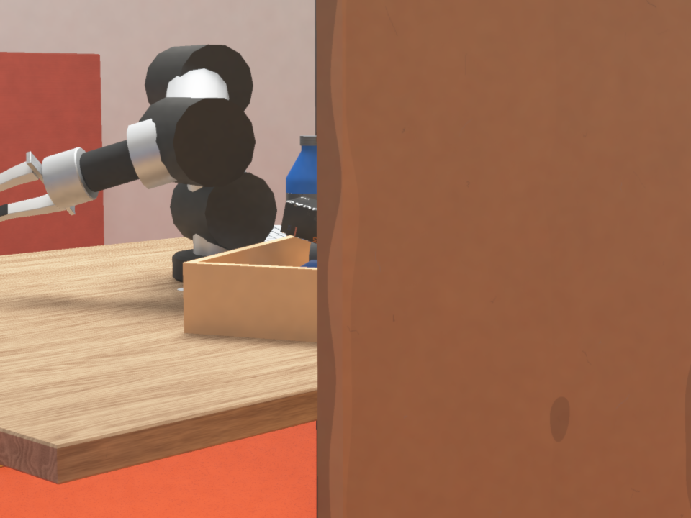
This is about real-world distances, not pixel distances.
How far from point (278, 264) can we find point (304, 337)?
0.855 feet

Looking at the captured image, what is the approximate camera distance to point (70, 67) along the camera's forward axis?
4.098 m

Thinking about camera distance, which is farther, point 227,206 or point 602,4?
point 227,206

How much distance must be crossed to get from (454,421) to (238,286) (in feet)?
1.984

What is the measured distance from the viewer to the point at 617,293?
3.213 feet

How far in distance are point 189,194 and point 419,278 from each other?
1053 mm

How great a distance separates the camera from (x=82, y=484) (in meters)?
3.256

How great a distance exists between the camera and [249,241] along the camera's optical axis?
1.825 metres

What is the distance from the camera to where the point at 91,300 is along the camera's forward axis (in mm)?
1683

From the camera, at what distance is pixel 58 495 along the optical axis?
10.399ft

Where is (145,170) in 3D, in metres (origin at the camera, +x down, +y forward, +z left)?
(-0.105, 1.625, 0.237)

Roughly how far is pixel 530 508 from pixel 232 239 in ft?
3.114

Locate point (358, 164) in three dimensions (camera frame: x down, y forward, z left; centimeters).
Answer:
(-5.3, 77.3, -0.7)

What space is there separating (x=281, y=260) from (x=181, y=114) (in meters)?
0.218

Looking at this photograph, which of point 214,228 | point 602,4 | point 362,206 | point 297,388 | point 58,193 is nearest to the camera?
point 362,206

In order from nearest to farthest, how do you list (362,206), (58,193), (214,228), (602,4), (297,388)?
(362,206), (602,4), (297,388), (58,193), (214,228)

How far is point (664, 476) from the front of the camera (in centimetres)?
104.9

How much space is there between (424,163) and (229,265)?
2.104 ft

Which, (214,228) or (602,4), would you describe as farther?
(214,228)

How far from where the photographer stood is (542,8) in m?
0.885

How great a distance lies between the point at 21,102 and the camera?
13.077 feet

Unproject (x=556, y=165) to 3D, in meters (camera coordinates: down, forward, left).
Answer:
(-0.062, 0.912, -0.140)
